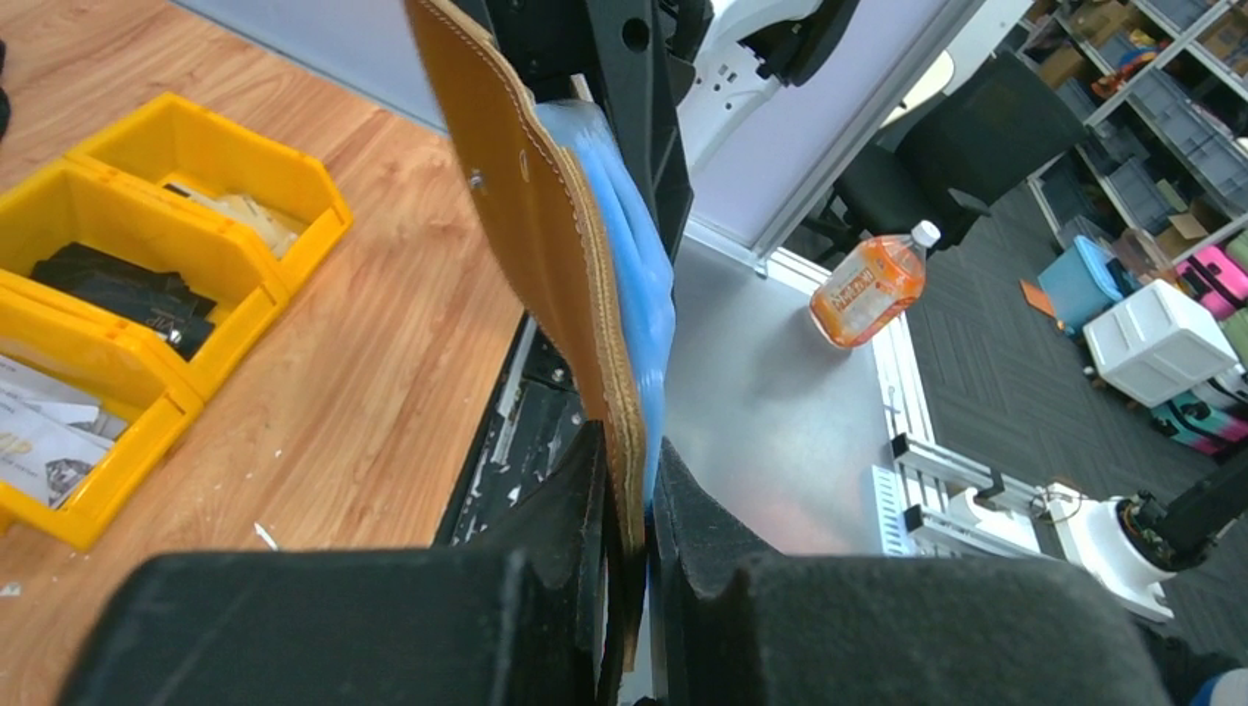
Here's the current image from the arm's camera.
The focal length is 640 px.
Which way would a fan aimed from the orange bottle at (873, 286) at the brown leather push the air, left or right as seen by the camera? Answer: Left.
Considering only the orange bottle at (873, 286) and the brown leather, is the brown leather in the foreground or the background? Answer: The foreground.
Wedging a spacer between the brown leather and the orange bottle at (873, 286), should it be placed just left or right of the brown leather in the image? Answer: Right.
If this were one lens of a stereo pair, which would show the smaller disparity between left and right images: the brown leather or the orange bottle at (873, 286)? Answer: The orange bottle.
